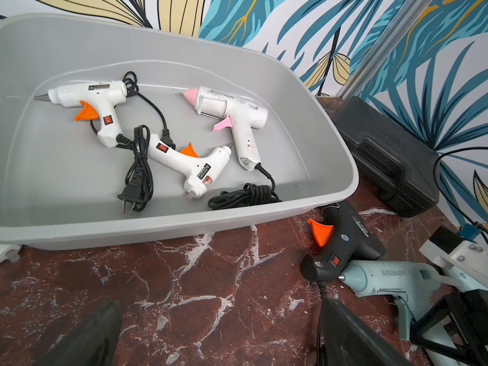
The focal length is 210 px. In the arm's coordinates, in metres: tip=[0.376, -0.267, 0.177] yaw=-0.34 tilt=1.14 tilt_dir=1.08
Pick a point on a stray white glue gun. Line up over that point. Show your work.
Stray white glue gun: pixel (98, 96)
Going straight down, the gripper lands at: (172, 337)
Offset right in the image ~ -0.146 m
Offset up in the image ~ 0.259 m
Image right, in the arm's axes = (cos(yaw), sin(yaw)) = (cos(-0.34), sin(-0.34)) = (0.943, -0.333)
Image up, in the arm's axes = (-sin(yaw), cos(yaw)) = (0.333, 0.943)
Move = offset right * image right + offset up * image up = -0.146 * (0.943, -0.333) + 0.259 * (0.333, 0.943) = (-0.051, 0.293) m
Goal = tip + move = (0.376, -0.267) + (-0.051, 0.293) = (0.325, 0.026) m
Length of the move = sqrt((-0.051)**2 + 0.293**2) = 0.297 m
Already lined up (within 0.02 m)? 0.297 >= 0.02, so no
